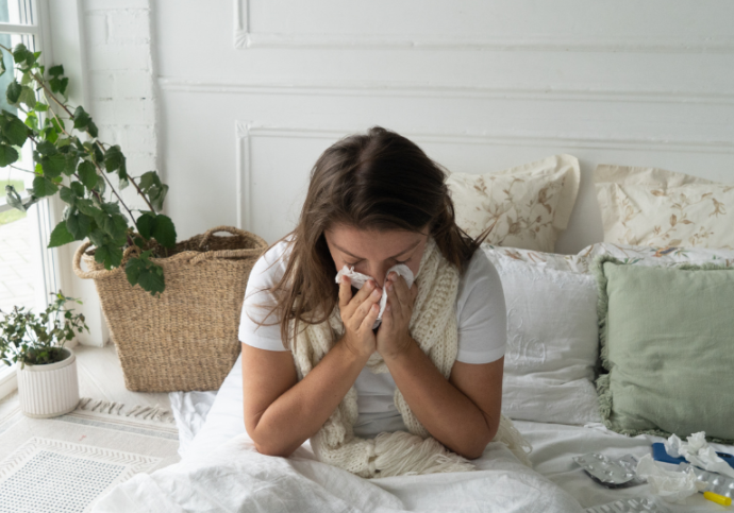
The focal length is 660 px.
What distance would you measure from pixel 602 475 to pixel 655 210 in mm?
857

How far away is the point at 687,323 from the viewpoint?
4.98 ft

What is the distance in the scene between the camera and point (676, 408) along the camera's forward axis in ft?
4.88

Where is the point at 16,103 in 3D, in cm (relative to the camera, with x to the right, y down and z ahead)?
(-97, -42, 180)

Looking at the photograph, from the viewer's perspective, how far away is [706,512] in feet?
4.09

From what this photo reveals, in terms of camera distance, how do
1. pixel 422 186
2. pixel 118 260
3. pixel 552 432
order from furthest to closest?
pixel 118 260 > pixel 552 432 > pixel 422 186

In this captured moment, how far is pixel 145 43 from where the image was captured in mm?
2241

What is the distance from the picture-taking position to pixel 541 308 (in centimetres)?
168

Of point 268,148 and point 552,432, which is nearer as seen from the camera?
point 552,432

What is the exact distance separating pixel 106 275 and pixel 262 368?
1.03 m

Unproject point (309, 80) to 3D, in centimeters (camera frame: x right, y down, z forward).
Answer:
(-19, -58, 218)

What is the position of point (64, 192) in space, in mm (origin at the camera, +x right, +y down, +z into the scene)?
(-822, -173, 1772)

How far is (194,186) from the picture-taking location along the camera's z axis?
93.3 inches

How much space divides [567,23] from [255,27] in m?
0.98

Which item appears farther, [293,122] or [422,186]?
[293,122]

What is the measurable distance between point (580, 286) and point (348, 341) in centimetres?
80

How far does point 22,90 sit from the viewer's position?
182 centimetres

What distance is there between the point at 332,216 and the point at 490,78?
1.23 m

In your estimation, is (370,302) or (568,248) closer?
(370,302)

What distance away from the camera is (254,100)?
2243 millimetres

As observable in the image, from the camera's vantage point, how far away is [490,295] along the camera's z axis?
119 centimetres

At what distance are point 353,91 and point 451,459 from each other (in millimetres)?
1360

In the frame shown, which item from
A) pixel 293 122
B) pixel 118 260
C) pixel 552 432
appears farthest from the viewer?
pixel 293 122
